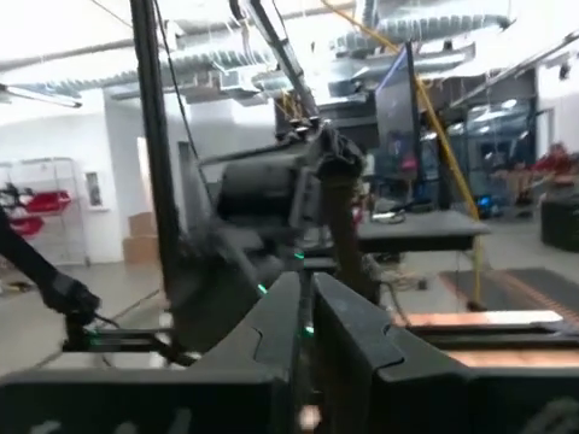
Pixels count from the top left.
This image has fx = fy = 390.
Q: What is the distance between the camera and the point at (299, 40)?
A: Around 4.45 metres.
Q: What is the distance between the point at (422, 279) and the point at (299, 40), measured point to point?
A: Around 2.93 metres.
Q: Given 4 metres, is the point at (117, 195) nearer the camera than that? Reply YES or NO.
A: NO.
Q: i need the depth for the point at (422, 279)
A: Around 3.56 metres.
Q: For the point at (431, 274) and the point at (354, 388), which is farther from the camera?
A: The point at (431, 274).
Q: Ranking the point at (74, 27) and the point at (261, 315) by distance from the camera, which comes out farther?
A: The point at (74, 27).
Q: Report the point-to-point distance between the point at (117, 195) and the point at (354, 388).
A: Around 5.50 metres.
